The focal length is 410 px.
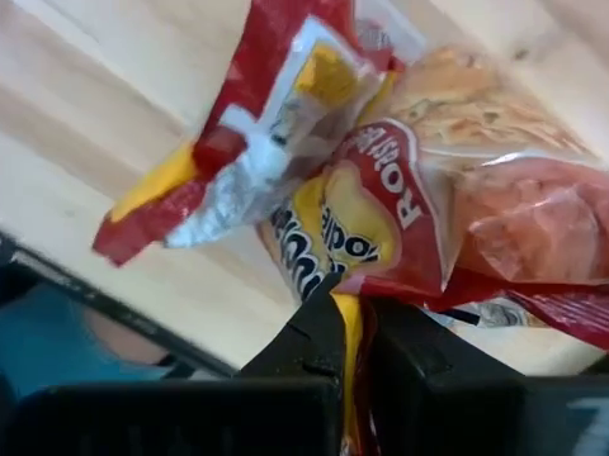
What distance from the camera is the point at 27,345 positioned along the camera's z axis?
13.16 inches

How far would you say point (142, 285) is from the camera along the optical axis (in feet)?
0.99

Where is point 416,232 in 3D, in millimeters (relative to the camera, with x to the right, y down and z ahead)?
(25, 1, 90)

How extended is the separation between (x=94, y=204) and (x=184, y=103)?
95 mm

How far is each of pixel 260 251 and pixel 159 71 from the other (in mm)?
126

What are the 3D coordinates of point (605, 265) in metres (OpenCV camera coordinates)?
(0.064, 0.008, 0.085)

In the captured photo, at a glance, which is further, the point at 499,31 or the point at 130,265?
the point at 130,265

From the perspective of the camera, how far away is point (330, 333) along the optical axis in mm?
72

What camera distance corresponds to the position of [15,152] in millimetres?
264

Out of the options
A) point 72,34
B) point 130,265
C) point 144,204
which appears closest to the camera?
point 144,204

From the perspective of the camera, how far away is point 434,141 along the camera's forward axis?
0.10 meters

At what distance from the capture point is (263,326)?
0.31 meters

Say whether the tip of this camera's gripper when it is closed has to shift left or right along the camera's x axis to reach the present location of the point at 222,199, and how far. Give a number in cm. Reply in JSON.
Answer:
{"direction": "left", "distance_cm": 4.0}

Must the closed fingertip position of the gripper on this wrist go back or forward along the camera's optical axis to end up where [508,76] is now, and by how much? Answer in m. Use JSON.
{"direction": "forward", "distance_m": 0.112}

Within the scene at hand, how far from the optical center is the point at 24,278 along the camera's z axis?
11.94 inches

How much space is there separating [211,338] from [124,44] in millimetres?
208

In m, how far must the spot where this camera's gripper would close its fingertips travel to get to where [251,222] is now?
0.05

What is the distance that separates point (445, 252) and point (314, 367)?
3.9cm

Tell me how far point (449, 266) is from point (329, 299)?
0.03m

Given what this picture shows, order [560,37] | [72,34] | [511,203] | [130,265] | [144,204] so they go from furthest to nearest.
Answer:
[130,265], [72,34], [560,37], [144,204], [511,203]

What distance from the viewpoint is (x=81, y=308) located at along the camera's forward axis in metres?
0.31

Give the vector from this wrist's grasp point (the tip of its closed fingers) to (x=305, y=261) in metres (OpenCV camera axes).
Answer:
(-0.014, -0.008, 0.016)

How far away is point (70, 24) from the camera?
0.749 feet

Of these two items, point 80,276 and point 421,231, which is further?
point 80,276

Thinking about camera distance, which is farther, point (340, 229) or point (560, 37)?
point (560, 37)

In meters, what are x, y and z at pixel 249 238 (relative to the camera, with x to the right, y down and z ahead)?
(-0.036, 0.007, 0.278)

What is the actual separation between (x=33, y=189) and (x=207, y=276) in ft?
0.41
